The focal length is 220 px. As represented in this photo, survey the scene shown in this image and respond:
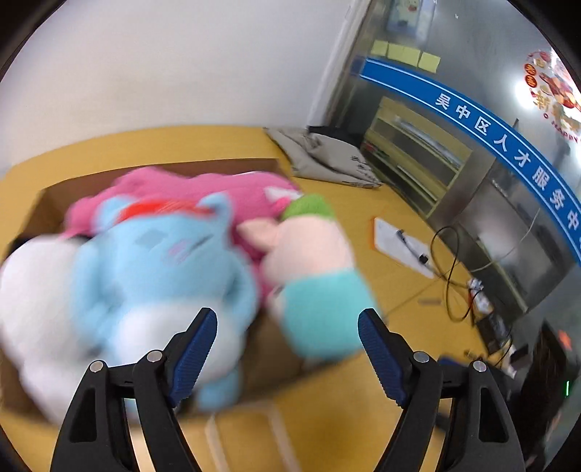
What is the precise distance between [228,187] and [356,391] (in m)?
0.30

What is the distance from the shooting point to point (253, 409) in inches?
7.68

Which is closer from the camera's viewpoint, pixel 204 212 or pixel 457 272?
pixel 204 212

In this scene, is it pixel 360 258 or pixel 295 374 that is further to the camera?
pixel 360 258

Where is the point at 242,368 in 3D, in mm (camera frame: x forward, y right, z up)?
(224, -51, -135)

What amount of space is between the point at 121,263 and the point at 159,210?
1.98 inches

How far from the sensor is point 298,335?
0.20 metres

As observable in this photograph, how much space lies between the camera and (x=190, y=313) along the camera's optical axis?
0.14 metres

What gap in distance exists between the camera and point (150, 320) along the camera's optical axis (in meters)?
0.13

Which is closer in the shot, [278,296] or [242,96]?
[278,296]

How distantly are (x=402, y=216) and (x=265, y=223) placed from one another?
53.0 cm

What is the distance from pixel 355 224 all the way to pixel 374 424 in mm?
404

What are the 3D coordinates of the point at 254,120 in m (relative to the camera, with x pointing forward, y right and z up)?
(0.774, -0.128, 0.508)

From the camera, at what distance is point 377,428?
20.2cm

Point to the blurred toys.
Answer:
[163, 254]

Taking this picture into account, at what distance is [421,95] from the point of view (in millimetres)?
540

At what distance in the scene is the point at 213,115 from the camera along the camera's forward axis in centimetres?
68.0

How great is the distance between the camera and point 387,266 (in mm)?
427
